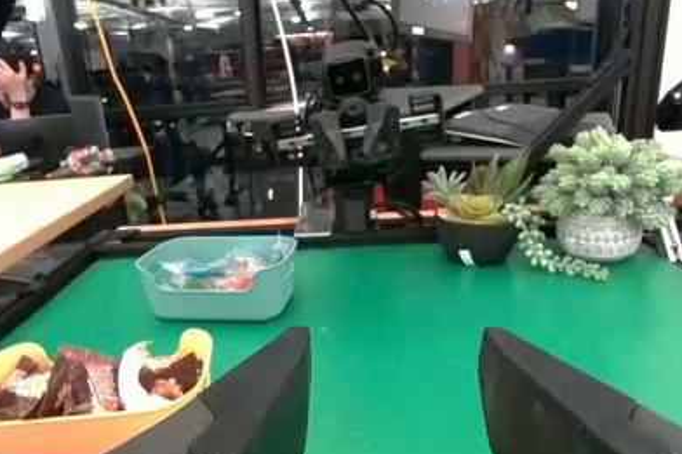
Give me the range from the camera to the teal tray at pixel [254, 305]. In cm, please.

About 54.4 cm

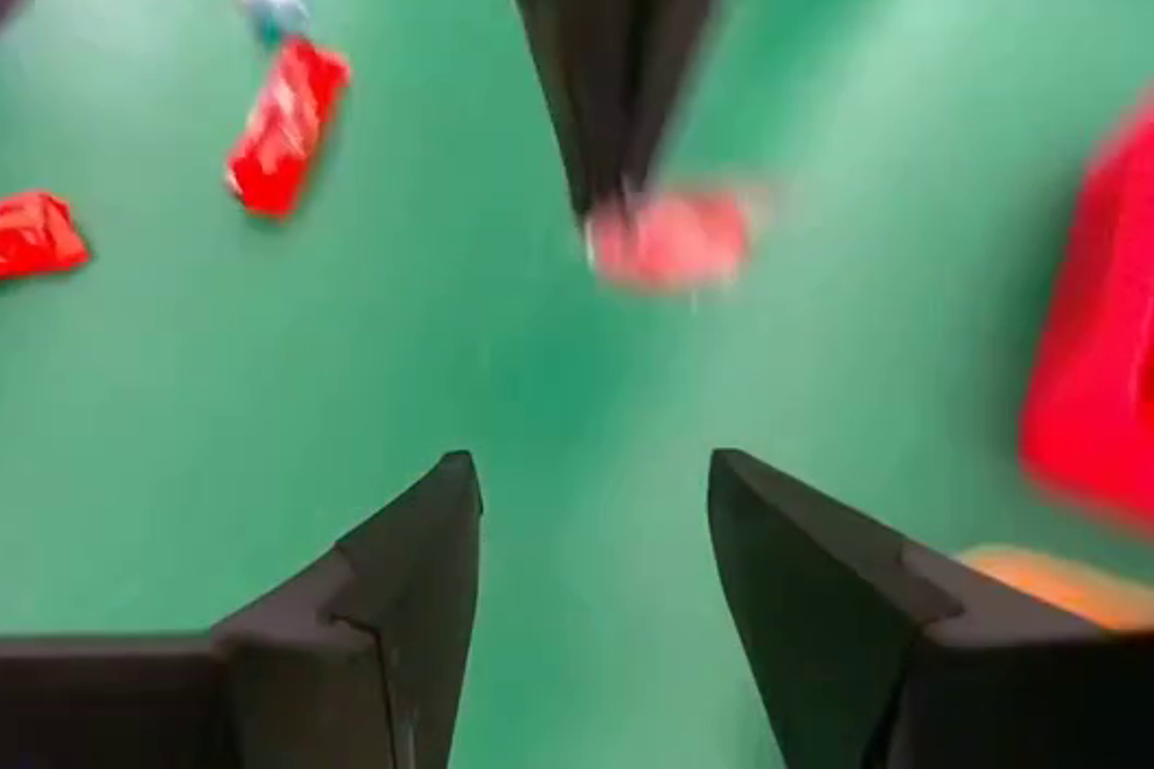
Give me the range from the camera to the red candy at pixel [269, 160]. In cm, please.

About 31.1 cm

